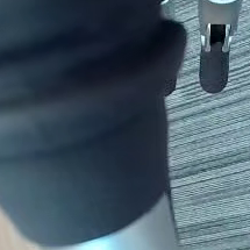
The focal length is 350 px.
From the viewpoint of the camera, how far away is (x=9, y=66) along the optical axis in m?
0.054

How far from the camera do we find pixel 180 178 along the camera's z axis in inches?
24.26

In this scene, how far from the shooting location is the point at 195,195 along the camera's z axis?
598 millimetres

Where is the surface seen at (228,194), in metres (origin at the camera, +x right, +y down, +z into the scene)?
(0.172, 0.116, 0.572)

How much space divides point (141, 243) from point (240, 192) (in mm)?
533

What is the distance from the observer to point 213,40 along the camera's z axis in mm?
169

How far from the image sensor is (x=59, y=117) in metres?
0.056

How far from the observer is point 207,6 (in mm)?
145

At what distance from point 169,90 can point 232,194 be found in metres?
0.543

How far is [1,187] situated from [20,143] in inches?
0.49

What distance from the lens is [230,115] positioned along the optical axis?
591 mm

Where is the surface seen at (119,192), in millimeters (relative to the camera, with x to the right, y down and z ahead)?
(-1, 12, 65)

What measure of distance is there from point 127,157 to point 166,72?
0.055 feet

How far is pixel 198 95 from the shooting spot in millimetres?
624

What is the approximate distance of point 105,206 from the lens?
6.6cm

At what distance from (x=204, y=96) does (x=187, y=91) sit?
0.032 meters

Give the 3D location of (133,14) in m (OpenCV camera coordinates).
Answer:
(0.001, -0.017, 0.058)
